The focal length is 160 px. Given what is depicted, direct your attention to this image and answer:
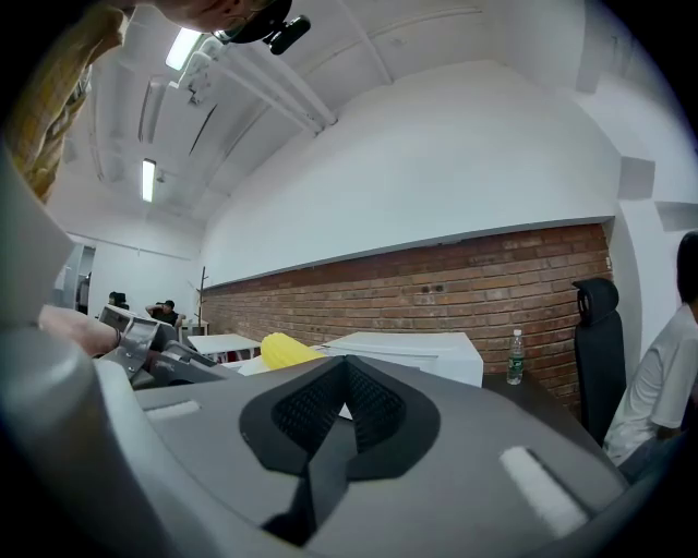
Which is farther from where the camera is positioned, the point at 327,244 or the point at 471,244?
the point at 327,244

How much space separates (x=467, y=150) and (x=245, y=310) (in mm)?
2362

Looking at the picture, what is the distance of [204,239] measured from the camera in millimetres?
2952

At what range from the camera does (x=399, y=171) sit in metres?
0.836

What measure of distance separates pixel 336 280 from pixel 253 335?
120.8 cm

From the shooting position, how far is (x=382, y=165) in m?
0.899

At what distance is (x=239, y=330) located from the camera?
1.736 metres

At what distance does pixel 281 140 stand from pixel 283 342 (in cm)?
235.3

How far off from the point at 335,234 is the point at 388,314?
57.4cm

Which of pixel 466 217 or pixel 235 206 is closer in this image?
pixel 466 217

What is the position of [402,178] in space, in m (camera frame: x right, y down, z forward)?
(0.294, -0.550, 0.821)

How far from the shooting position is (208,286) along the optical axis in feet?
7.419

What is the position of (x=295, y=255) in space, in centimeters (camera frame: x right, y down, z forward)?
(-40.8, -15.2, 117.1)

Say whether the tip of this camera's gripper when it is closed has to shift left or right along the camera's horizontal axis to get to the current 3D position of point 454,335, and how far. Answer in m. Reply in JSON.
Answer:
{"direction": "right", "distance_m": 0.367}

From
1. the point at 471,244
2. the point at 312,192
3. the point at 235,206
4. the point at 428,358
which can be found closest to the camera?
the point at 428,358

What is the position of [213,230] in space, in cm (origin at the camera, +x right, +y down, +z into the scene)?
(-266.1, -88.9, 259.1)

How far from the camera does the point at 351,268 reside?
1.041 metres

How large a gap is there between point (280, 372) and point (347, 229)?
0.945m

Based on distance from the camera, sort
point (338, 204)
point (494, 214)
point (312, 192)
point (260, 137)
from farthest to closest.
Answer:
point (260, 137)
point (312, 192)
point (338, 204)
point (494, 214)

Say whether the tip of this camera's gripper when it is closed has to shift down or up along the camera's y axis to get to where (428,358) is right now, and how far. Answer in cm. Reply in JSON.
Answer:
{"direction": "down", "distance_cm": 14.2}

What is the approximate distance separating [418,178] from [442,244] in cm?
38.3

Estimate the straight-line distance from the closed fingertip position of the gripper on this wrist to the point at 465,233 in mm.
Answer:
797

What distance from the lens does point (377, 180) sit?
2.959ft

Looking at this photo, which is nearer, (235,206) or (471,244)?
(471,244)

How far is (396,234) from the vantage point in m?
0.808

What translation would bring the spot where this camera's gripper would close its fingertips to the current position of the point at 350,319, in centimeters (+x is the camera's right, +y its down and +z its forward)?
(0.8, 21.6, 88.7)

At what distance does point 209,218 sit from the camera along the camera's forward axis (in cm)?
297.1
